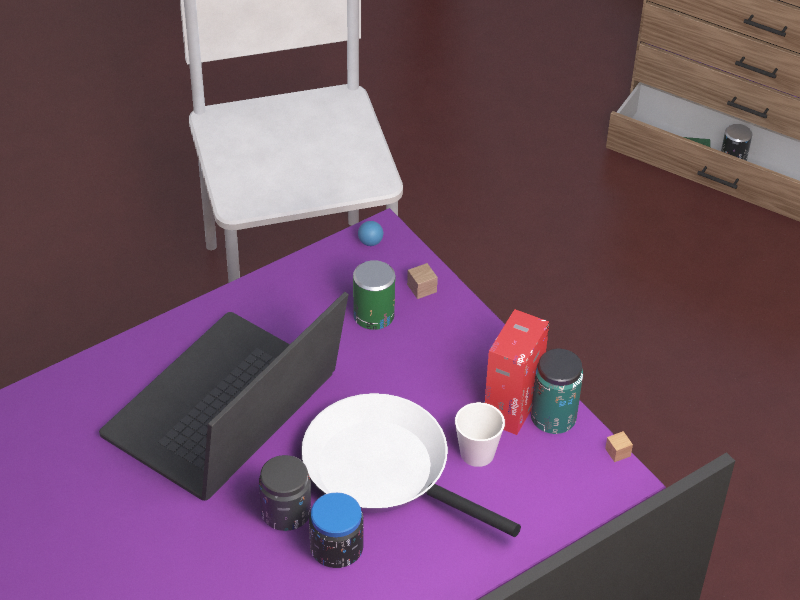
**I want to know how far the pan at pixel 384,456 is from the camera. Report lengths in m. Digits only.**
2.85

**Calculate the distance from the pan at pixel 384,456 to the box at pixel 515,367. Report lengths in m. Digits only.**
0.27

**So how far away from us is the box at pixel 515,367 in this picture? Report lengths in m. Digits only.**
2.77

**Guess how far the spot at 157,333 is from the lens. Report lengths in m. Digits only.**
3.04

**The cube at pixel 618,446 from the cup at pixel 479,432, distance? Report lengths in m. Digits only.**
0.23

**For this image, determine the depth of the spot at 191,448. Report lengths in m. Digits only.**
2.84

**which one closer to camera, the spot at 142,120 or the cup at pixel 479,432?**
cup at pixel 479,432

**Can you tell if the cube at pixel 618,446 is more than 7 meters away from the camera? Write 1 for yes and 0 for no.**
0

